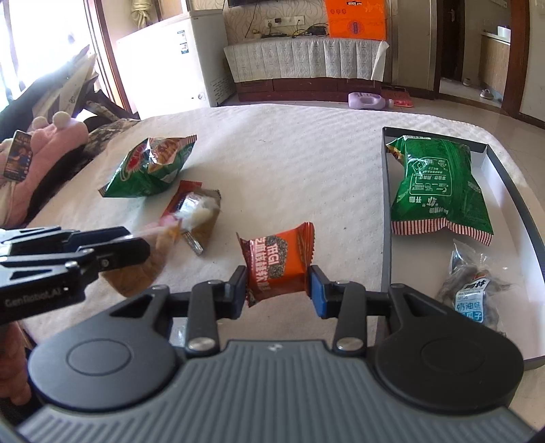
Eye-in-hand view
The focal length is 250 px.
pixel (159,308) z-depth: 0.071m
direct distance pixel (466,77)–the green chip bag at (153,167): 3.786m
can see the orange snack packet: yes
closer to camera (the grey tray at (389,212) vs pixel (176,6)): the grey tray at (389,212)
